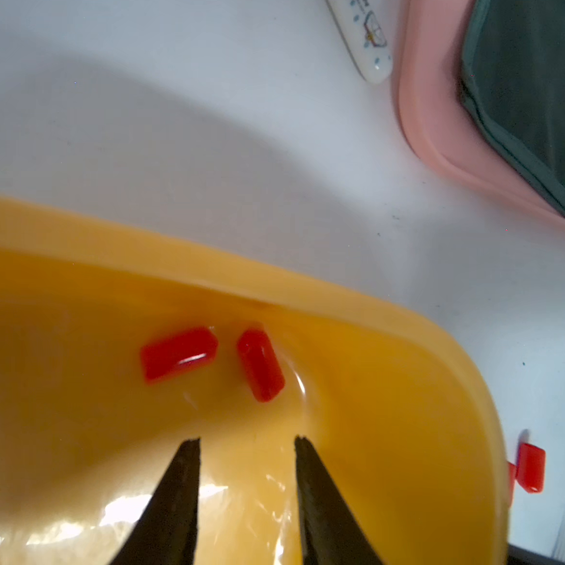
### Is the pointing axis of your fingers within 3.1 cm of the tiny red cylindrical plastic sleeve located at (254, 346)?
Yes

### how far do the fingers have to go forward to get to the tiny red cylindrical plastic sleeve located at (254, 346)
A rough figure will do.
3 cm

